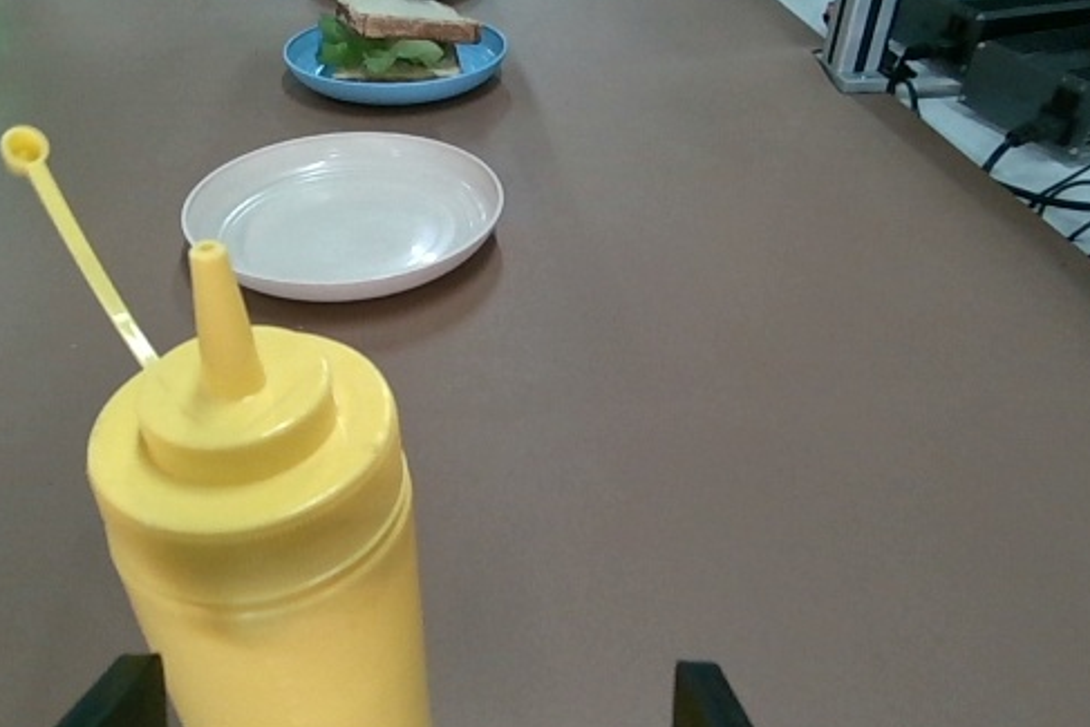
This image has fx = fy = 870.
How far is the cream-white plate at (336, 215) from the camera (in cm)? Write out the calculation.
Real size ≈ 19.5 cm
Edges: (182, 216), (497, 216)
Size in the image = 497 − 182 = 315 px
Depth = focal length × real size / size in the image = 870 × 19.5 / 315 = 53.9 cm
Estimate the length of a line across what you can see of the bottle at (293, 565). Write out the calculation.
Real size ≈ 5.7 cm
Edges: (136, 609), (411, 532)
Size in the image = √((411 − 136)² + (609 − 532)²) = 286 px
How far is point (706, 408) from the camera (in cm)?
42.2
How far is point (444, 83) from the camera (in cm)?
70.4
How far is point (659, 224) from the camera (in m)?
0.56
